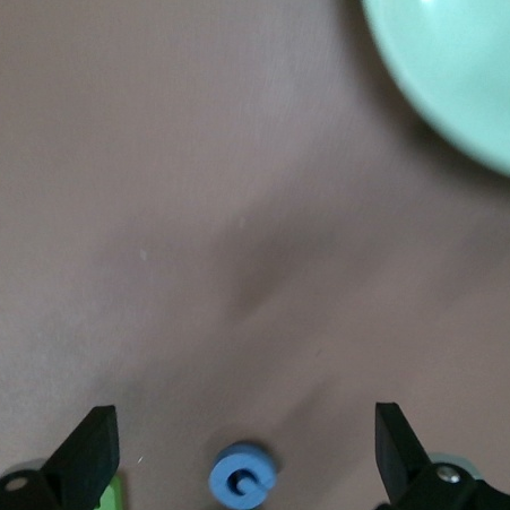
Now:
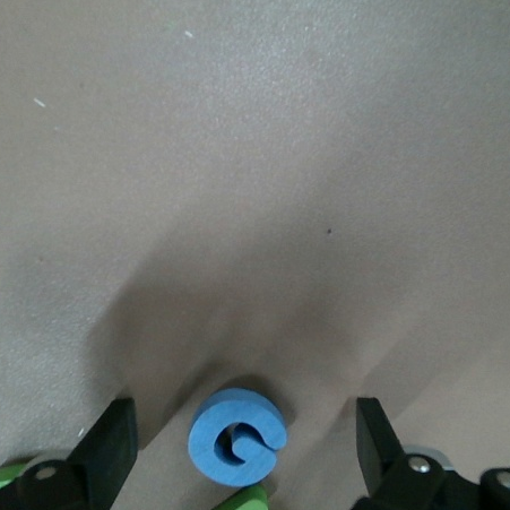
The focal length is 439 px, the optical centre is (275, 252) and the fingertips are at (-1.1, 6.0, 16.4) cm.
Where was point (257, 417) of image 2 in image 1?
[257, 466]
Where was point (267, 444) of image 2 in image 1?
[261, 485]
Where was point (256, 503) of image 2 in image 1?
out of view
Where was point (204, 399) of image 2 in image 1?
[223, 449]
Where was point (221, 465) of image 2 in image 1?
[229, 494]
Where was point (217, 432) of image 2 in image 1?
[229, 473]
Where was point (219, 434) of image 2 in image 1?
[230, 475]
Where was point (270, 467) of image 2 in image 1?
[261, 500]
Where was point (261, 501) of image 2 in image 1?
out of view
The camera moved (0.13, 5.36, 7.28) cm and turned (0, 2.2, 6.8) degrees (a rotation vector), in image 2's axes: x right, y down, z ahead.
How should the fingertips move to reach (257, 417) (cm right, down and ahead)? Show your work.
Same point in image 1: (257, 466)
Lens distortion: small
Corrected for the turn = (257, 466) rotated by (0, -2.2, -6.8) degrees = (266, 468)
Parallax in y = 468 - 417 = 51 px
Pixels from centre = 468 - 252 = 216 px
Depth = (focal length * move down - pixels from centre * move ahead) / parallax = (439 * 5.36 - 216 * 7.28) / 51 = (2353.04 - 1572.48) / 51 = 780.56 / 51 = 15.3 cm
Right of the camera = (x - centre x) * depth / focal length = (257 - 275) * 15.3 / 439 = -0.6 cm
Down from the camera = (y - centre y) * depth / focal length = (417 - 252) * 15.3 / 439 = 5.8 cm
From the fingertips = (right, down, depth) - fingertips = (-0.6, 5.8, 15.3) - (-1.1, 6.0, 16.4) = (0.5, -0.2, -1.1) cm
Is that point where the fingertips would close? yes
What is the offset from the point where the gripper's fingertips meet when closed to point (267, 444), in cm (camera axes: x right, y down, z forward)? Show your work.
Same point in image 1: (261, 485)
Lens distortion: small
Corrected for the turn = (261, 485) rotated by (0, -2.2, -6.8) degrees = (272, 486)
Parallax in y = 486 - 444 = 42 px
Pixels from centre = 486 - 252 = 234 px
Depth = (focal length * move down - pixels from centre * move ahead) / parallax = (439 * 5.36 - 234 * 7.28) / 42 = (2353.04 - 1703.52) / 42 = 649.52 / 42 = 15.5 cm
Right of the camera = (x - centre x) * depth / focal length = (267 - 275) * 15.5 / 439 = -0.3 cm
Down from the camera = (y - centre y) * depth / focal length = (444 - 252) * 15.5 / 439 = 6.8 cm
From the fingertips = (right, down, depth) - fingertips = (-0.3, 6.8, 15.5) - (-1.1, 6.0, 16.4) = (0.8, 0.8, -0.9) cm
Is that point where the fingertips would close? yes
